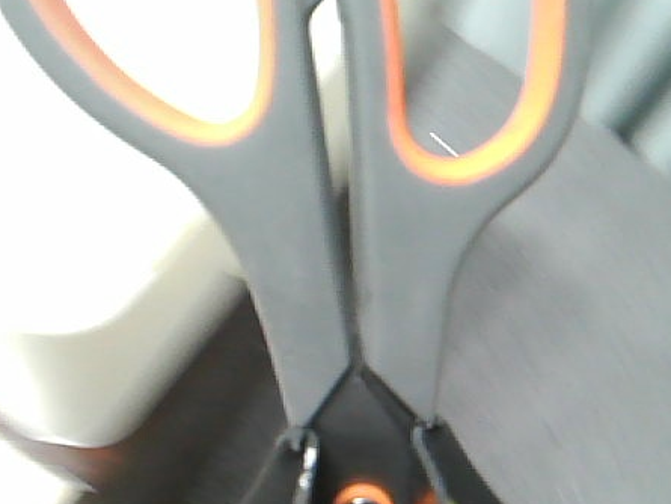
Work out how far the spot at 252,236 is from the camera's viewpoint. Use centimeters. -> Maybe 10.1cm.
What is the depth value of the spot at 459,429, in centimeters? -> The camera is 45.6cm from the spot at 459,429.
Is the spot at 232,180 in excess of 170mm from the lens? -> nope
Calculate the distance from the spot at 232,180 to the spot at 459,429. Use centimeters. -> Around 38.8cm, point to point.
